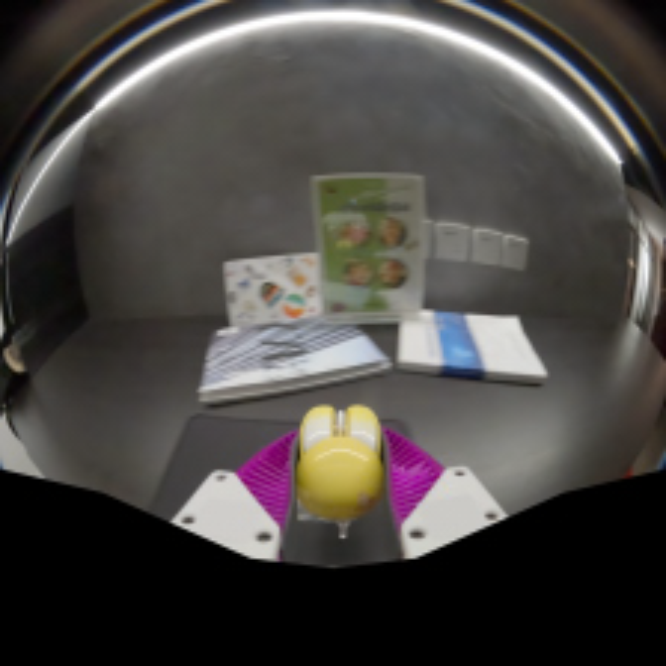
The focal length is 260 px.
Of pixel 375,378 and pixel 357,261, pixel 375,378 is lower.
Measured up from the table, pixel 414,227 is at 8.7 in.
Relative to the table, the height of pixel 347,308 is 1.7 in.
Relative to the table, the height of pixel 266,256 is 5.7 in.
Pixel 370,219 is 9.1 in above the table.
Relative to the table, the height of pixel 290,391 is 0.0 in.
